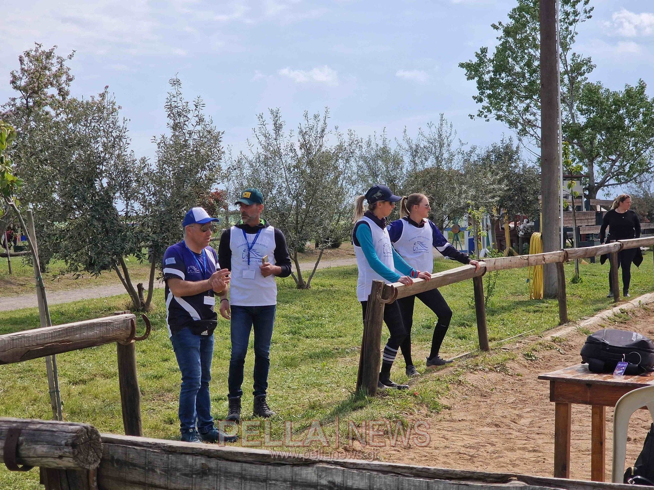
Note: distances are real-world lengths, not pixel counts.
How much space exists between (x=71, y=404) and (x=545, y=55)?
9940mm

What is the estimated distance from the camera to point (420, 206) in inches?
251

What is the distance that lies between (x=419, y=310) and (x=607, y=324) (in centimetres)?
390

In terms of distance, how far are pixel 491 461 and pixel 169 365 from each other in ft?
16.3

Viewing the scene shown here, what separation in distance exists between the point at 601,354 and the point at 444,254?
3318 mm

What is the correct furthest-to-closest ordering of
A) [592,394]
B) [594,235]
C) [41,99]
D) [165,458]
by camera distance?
[594,235] → [41,99] → [592,394] → [165,458]

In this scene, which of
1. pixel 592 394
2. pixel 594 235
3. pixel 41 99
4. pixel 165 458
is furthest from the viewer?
pixel 594 235

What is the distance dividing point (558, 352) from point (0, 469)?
20.3 feet

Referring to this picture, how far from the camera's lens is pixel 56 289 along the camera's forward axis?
17453mm

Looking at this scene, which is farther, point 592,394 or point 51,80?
point 51,80

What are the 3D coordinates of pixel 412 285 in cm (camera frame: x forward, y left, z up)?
(596, -81, -38)

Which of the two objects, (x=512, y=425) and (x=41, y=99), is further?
(x=41, y=99)

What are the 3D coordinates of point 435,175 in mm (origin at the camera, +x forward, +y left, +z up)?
(23812, -4124, 2647)

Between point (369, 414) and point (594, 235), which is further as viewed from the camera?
point (594, 235)

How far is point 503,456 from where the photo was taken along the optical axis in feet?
14.6

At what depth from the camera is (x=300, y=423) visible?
203 inches

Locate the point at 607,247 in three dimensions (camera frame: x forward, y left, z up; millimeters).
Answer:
(11078, -4956, -42)

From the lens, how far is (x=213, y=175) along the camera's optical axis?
40.0 feet

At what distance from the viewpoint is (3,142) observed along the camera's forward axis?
4.58 m

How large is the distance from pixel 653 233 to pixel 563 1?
1305 centimetres

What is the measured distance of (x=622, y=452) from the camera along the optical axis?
117 inches

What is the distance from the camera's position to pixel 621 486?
5.49ft

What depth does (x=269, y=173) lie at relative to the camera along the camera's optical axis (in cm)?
1667
